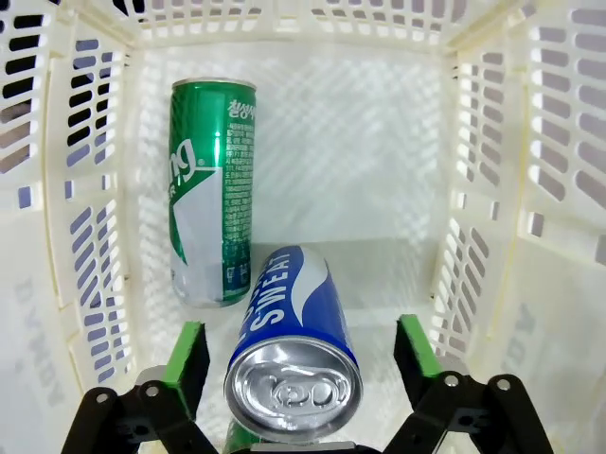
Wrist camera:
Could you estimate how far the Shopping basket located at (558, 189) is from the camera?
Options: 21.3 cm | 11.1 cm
11.1 cm
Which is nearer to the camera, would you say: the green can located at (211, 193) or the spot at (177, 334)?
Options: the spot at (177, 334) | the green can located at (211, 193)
the green can located at (211, 193)
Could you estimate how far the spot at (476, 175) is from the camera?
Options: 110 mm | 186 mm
186 mm
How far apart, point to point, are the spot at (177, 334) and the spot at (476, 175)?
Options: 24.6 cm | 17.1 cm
24.6 cm
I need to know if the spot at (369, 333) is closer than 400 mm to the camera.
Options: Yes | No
Yes
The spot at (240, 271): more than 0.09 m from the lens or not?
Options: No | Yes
Yes
